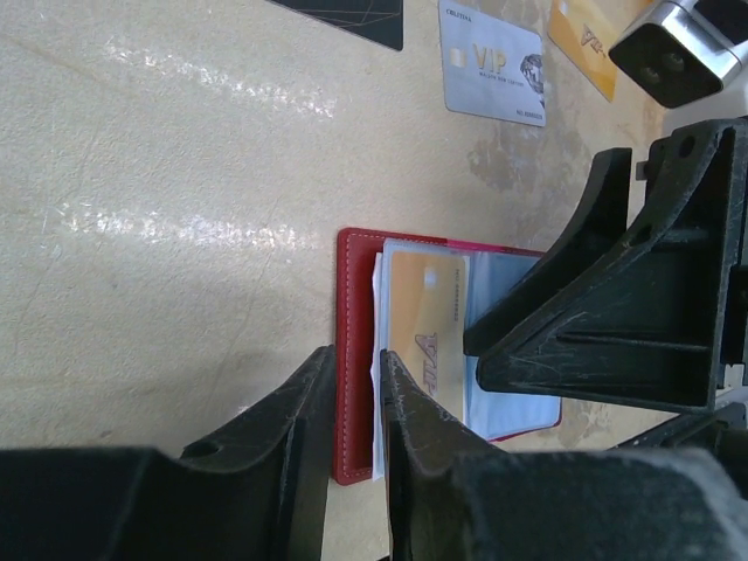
Looking at the image, how far left or right of the fingertips is the tan-gold credit card at pixel 580,28? Say it as you would aloud.
Six inches to the right
Operator question: is the gold card at pixel 427,281 to the gripper's left in this view?
No
How far is the black card at pixel 375,20 beyond where the jaws currently end, along the gripper axis? Say it as you would aloud.
Five inches
Compute the distance along the gripper's forward axis from the finger tips to the tan-gold credit card at pixel 580,28. Say it as you would aloud.
Ten inches
